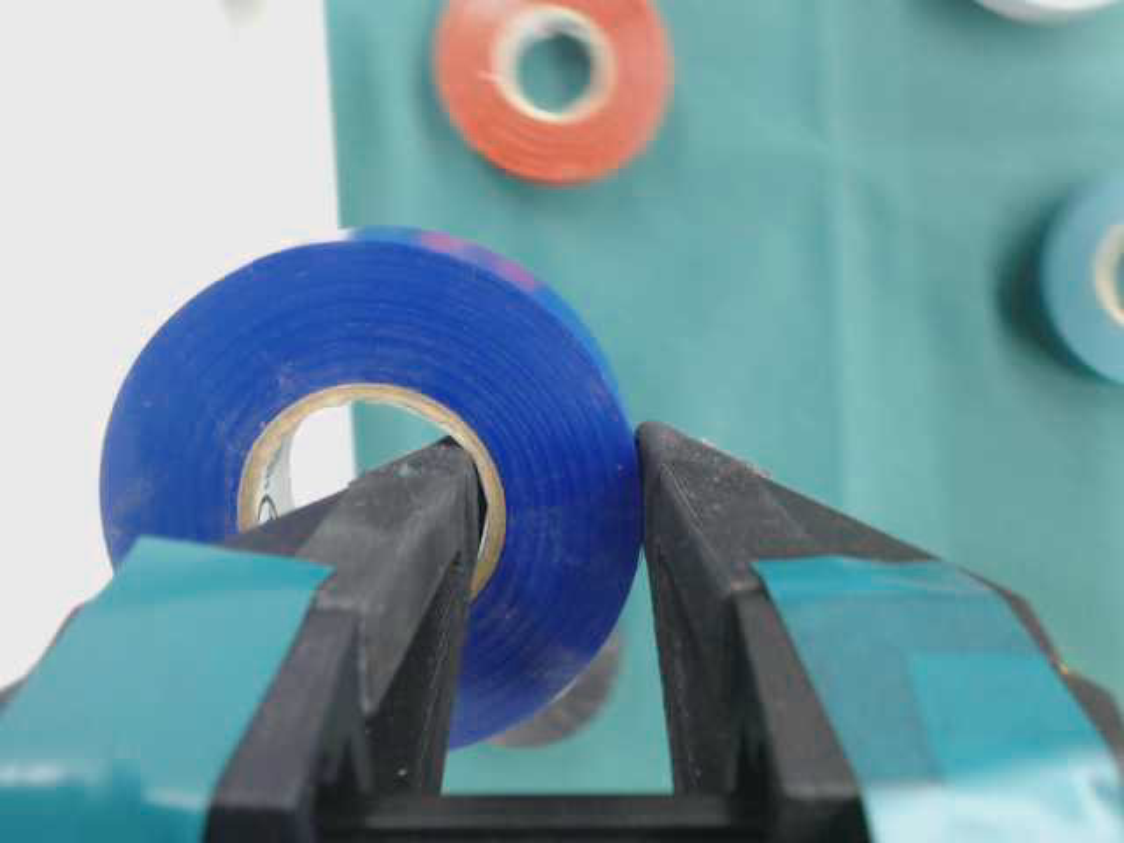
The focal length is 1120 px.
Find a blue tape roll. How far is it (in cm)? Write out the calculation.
Position in the image: (1082, 271)
Edge pixels: (1082, 194), (1082, 360)
Size in the image = 360 - 194 = 166 px
Real size ≈ 5.6 cm
Depth = focal length * real size / size in the image = 1120 * 5.6 / 166 = 37.8 cm
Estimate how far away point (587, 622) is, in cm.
15.5
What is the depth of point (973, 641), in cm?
8.7
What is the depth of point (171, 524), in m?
0.147
